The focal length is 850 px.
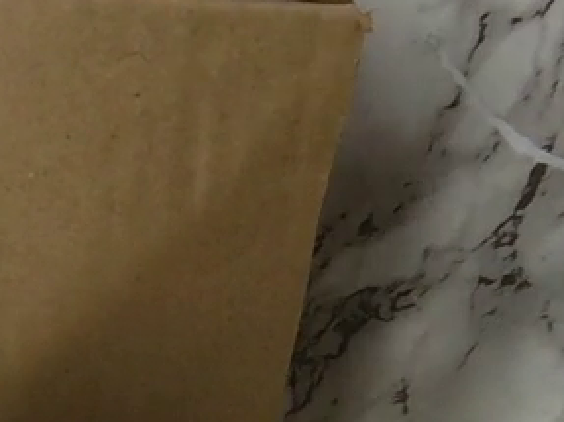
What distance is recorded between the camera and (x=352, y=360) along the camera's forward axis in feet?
0.598

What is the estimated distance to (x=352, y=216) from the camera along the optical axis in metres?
0.175

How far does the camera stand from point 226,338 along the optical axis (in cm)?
10.1

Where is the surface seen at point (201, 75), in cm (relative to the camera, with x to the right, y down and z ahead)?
(-0.8, -1.4, 8.9)

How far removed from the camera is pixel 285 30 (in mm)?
89

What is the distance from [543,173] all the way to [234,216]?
0.077 m

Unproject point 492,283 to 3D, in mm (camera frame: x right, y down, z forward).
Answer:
(37, 14, 163)

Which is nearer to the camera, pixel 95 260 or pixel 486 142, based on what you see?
pixel 95 260

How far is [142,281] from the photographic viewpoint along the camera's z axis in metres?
0.096

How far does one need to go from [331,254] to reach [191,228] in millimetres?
87

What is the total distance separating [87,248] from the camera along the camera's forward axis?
0.093 meters

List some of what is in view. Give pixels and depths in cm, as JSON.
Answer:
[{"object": "paper box", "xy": [111, 224], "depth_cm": 9.3}]

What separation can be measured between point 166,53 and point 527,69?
83mm

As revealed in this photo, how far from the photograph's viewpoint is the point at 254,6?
0.088 metres

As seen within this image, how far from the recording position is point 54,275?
94 mm

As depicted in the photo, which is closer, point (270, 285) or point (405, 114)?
point (270, 285)

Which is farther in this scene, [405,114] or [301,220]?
[405,114]
